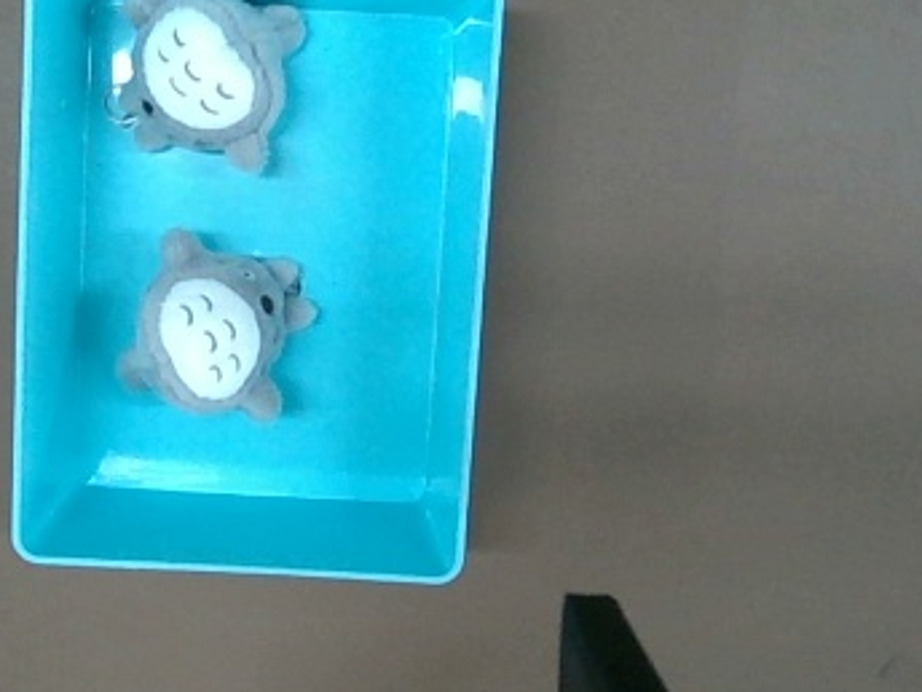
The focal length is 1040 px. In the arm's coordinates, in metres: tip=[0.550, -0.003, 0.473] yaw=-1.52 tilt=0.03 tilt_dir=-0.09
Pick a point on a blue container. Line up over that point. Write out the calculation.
Blue container: pixel (473, 277)
Going straight down, the gripper lands at: (301, 315)
Gap right in the image ≈ 0.093 m
Gap up in the image ≈ 0.027 m
Image right, in the arm's axes = (cos(yaw), sin(yaw)) = (cos(-1.52), sin(-1.52)) = (0.051, -0.999)
Image up, in the arm's axes = (-sin(yaw), cos(yaw)) = (0.999, 0.051)
Move = gap right * image right + gap up * image up = 0.093 * (0.051, -0.999) + 0.027 * (0.999, 0.051) = (0.032, -0.092) m
Goal = tip + move = (0.550, -0.003) + (0.032, -0.092) = (0.582, -0.095) m
Length of the move = sqrt(0.032^2 + (-0.092)^2) = 0.097 m
Lined up before the move (within 0.02 m)? 0.097 >= 0.02, so no
